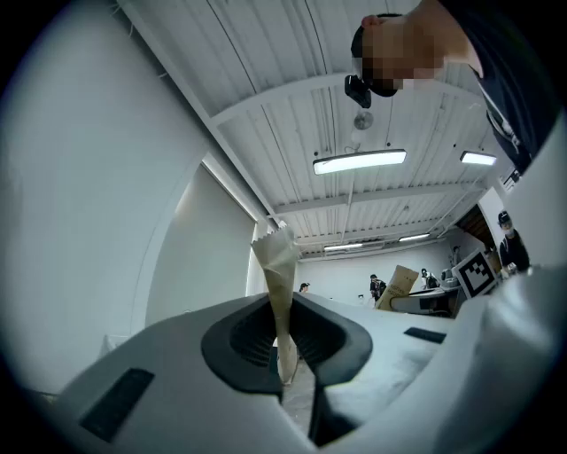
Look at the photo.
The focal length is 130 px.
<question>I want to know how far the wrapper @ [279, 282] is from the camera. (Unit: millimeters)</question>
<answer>Looks like 80 mm.</answer>
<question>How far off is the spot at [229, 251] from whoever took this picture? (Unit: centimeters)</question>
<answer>180 cm or so.</answer>
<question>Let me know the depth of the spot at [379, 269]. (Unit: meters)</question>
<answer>Somewhere near 4.23 m.</answer>
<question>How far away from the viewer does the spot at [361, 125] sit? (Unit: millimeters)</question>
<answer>Maybe 1001 mm.</answer>
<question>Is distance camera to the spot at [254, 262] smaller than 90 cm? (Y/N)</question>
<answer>N</answer>
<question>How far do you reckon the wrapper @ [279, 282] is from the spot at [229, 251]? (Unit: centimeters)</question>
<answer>191 cm or so.</answer>
